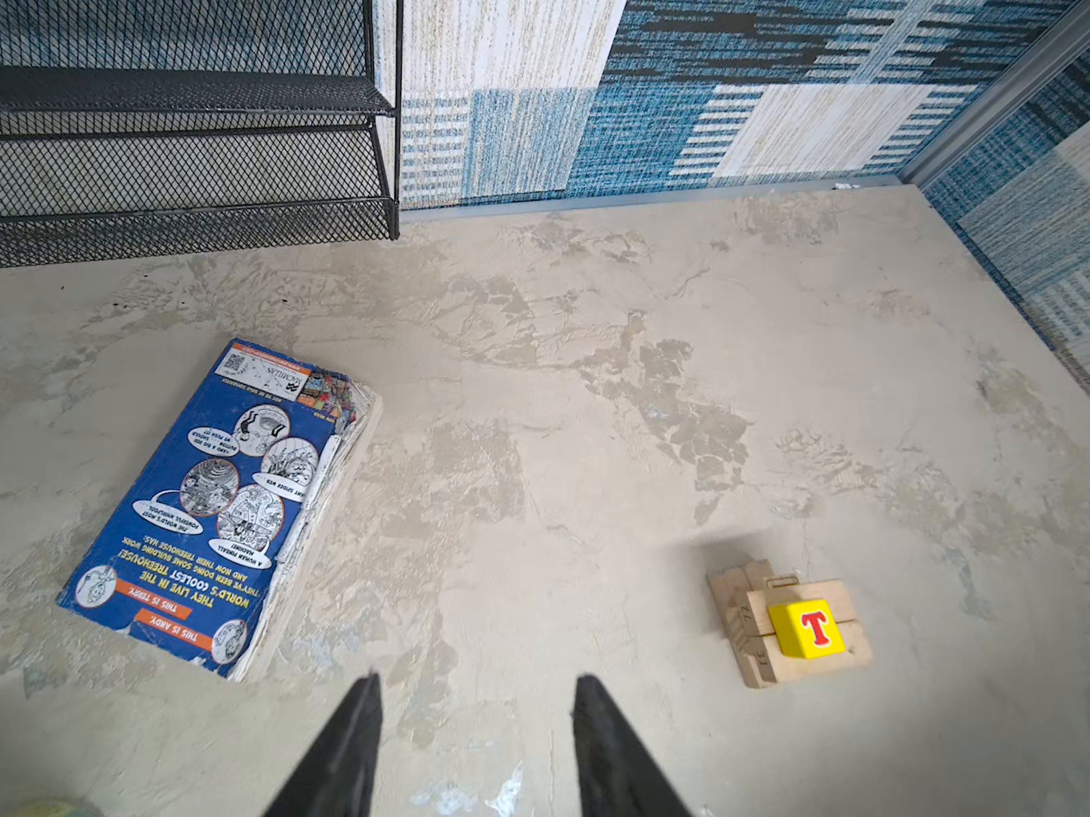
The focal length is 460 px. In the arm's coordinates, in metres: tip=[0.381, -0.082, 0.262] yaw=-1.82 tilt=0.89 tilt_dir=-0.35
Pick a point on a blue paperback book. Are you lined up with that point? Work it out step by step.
Blue paperback book: at (189, 566)
Where the gripper would land, going straight down: (428, 627)
Offset right in the image ≈ -0.153 m
Offset up in the image ≈ 0.034 m
Image right, in the arm's axes = (cos(yaw), sin(yaw)) = (cos(-1.82), sin(-1.82)) = (-0.247, -0.969)
Image up, in the arm's axes = (-sin(yaw), cos(yaw)) = (0.969, -0.247)
Move = offset right × image right + offset up × image up = -0.153 × (-0.247, -0.969) + 0.034 × (0.969, -0.247) = (0.071, 0.140) m
Goal = tip + move = (0.381, -0.082) + (0.071, 0.140) = (0.452, 0.058) m
Distance to move = √(0.071² + 0.140²) = 0.157 m
Lined up (within 0.02 m)? 0.157 ≥ 0.02, so no
